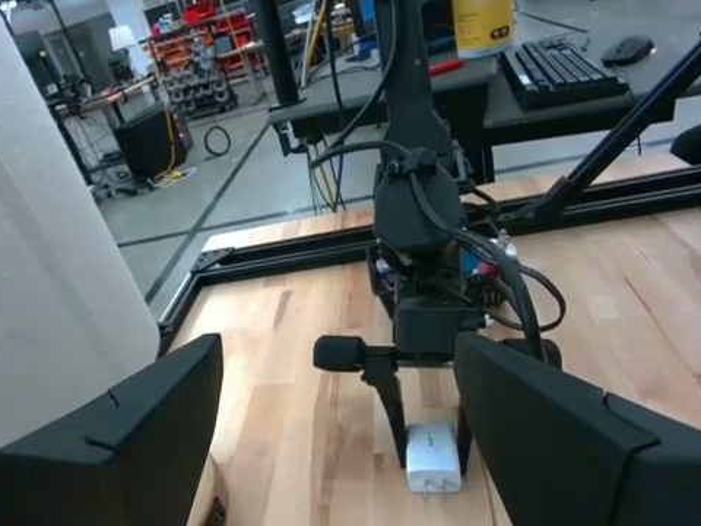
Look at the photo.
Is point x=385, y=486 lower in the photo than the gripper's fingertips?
Yes.

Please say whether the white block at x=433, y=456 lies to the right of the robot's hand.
Yes.

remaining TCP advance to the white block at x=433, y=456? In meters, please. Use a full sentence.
In the gripper's forward direction, the gap from the tips to the white block at x=433, y=456 measures 0.187 m.

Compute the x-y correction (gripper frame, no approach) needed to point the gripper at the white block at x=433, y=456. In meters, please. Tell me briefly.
The gripper should go 0.089 m right and 0.198 m down.

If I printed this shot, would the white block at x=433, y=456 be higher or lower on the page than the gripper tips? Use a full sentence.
In the shot, the white block at x=433, y=456 appears lower than the gripper tips.

